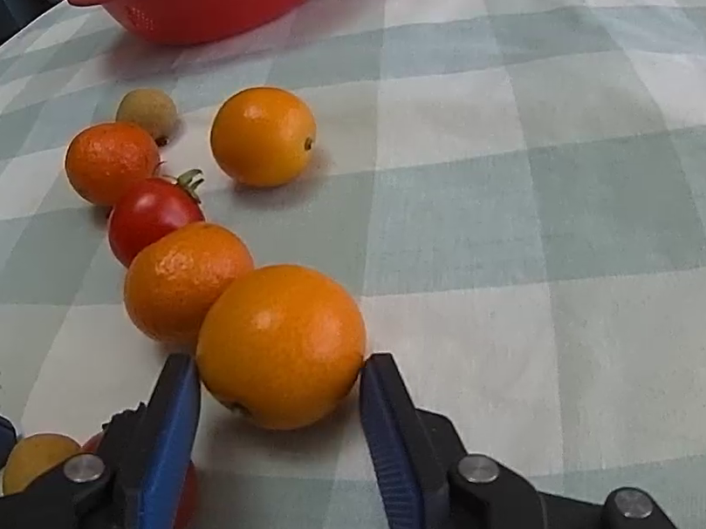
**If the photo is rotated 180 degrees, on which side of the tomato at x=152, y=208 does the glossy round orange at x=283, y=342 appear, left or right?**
left

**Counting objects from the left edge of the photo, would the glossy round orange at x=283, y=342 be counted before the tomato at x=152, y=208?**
no

